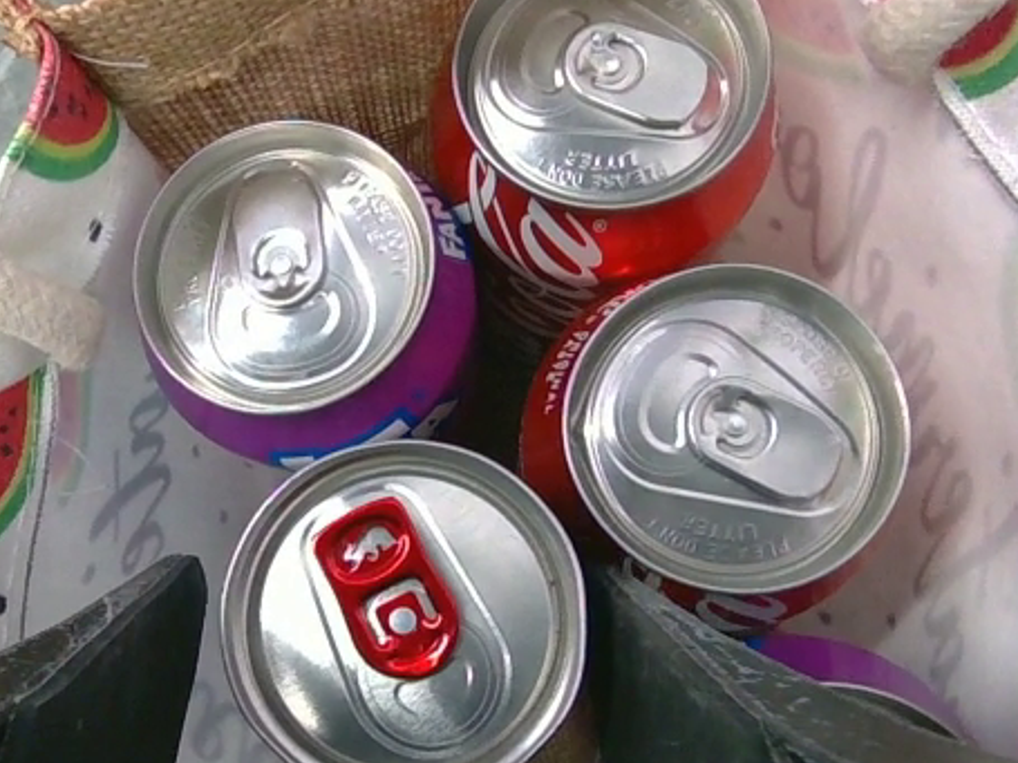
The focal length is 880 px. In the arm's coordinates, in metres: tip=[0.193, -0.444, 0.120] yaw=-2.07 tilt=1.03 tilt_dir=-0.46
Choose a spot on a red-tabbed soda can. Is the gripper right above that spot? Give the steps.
Red-tabbed soda can: pixel (403, 670)
Where the gripper would land: (407, 586)
Error right in the image ~ 0.002 m
Error up in the image ~ -0.012 m
Image right, in the arm's axes = (cos(yaw), sin(yaw)) = (cos(-2.07), sin(-2.07)) = (-0.479, -0.878)
Image up, in the arm's axes = (-sin(yaw), cos(yaw)) = (0.878, -0.479)
Move = error right * image right + error up * image up = 0.002 * (-0.479, -0.878) + (-0.012) * (0.878, -0.479) = (-0.011, 0.004) m
Target = tip + move = (0.193, -0.444) + (-0.011, 0.004) = (0.182, -0.440) m
Length of the move = sqrt((-0.011)**2 + 0.004**2) = 0.012 m
Lined up (within 0.02 m)? 0.012 < 0.02, so yes
